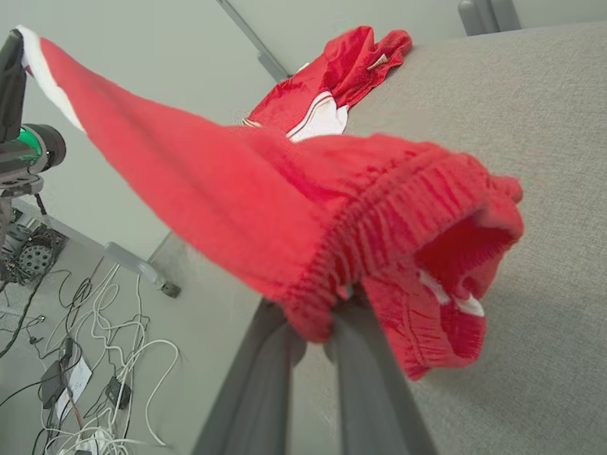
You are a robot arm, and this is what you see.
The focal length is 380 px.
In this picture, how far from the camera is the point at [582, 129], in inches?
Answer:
The camera is 11 inches from the point at [582, 129].
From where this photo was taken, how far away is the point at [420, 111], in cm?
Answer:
Somewhere near 40 centimetres.
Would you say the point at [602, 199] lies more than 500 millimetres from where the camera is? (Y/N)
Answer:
N
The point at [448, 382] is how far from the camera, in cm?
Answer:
I'd estimate 27 centimetres.
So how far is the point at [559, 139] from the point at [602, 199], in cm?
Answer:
Close to 6 centimetres.
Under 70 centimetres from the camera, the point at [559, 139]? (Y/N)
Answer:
Y
